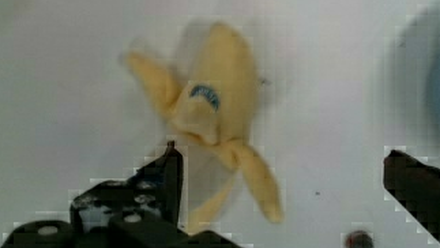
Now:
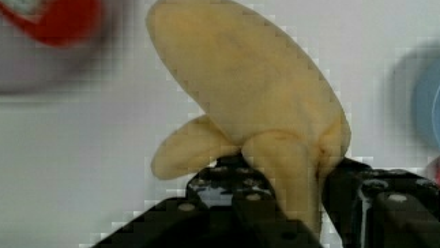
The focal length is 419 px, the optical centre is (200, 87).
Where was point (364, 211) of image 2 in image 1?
on the gripper
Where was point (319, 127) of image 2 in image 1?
moved
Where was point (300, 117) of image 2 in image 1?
moved
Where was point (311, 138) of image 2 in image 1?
moved
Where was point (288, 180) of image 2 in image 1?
moved
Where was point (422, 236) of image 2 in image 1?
on the gripper
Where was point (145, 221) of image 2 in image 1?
on the gripper
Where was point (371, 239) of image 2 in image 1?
on the gripper
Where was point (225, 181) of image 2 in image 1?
on the gripper
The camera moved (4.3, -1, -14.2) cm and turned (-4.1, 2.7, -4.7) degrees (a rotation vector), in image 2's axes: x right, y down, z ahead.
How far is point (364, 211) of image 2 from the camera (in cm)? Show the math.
In image 1: it moves with the camera, so can't triangulate
Depth by eye ≈ 12.4 cm
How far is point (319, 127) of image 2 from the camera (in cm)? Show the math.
In image 1: it moved, so can't triangulate
Depth by eye ≈ 15.4 cm
